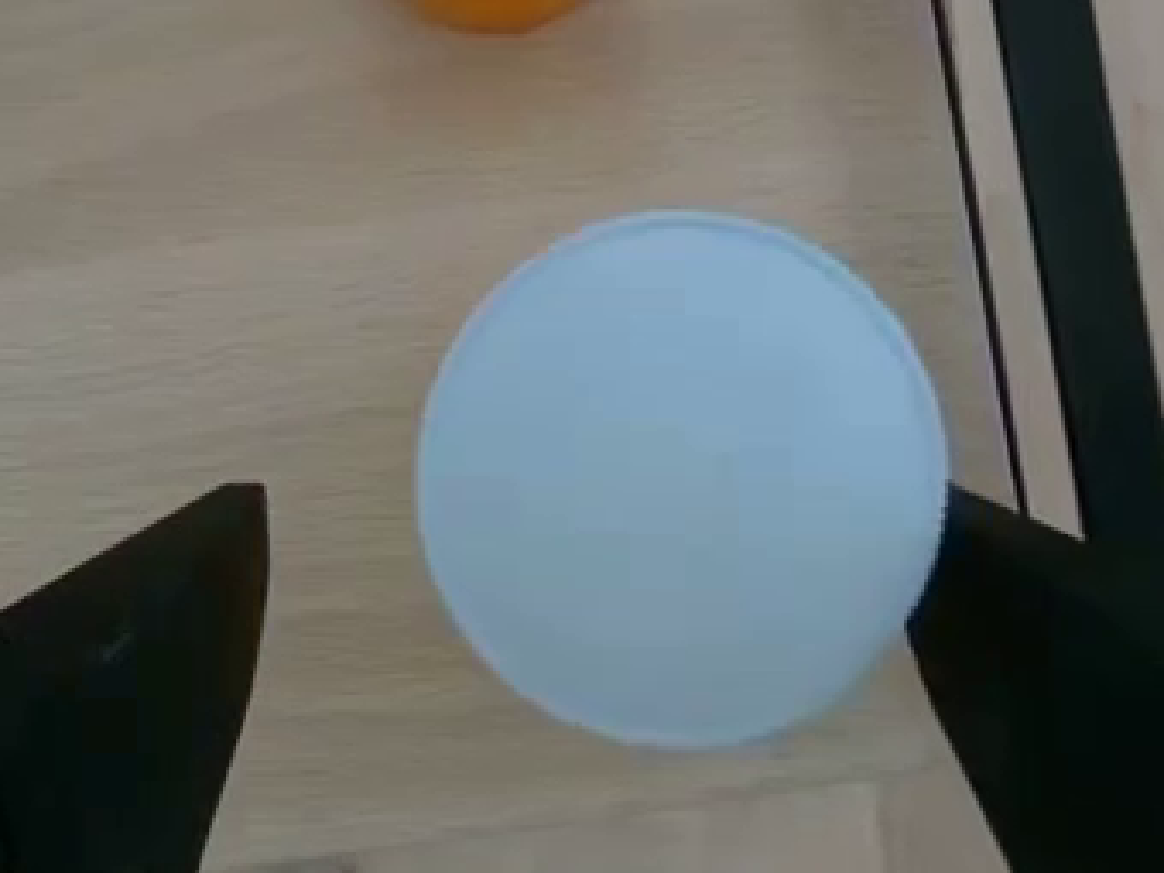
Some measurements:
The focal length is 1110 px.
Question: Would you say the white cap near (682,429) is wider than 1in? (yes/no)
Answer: yes

